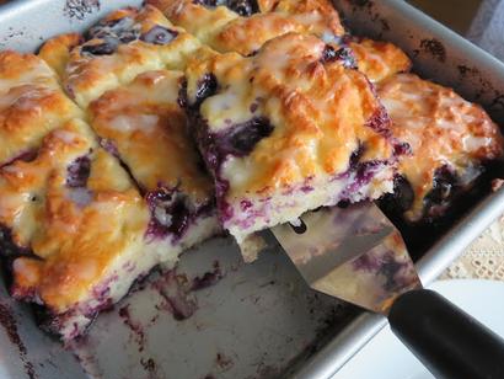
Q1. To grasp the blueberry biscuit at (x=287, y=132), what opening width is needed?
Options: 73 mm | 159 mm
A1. 73 mm

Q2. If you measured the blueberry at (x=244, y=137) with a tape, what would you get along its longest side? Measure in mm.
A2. 18 mm

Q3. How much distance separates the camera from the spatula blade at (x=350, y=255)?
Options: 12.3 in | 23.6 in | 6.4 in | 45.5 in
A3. 12.3 in

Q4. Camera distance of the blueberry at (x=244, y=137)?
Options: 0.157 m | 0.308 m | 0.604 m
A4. 0.308 m

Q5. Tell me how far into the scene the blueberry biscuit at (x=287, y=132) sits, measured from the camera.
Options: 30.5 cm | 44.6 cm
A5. 30.5 cm

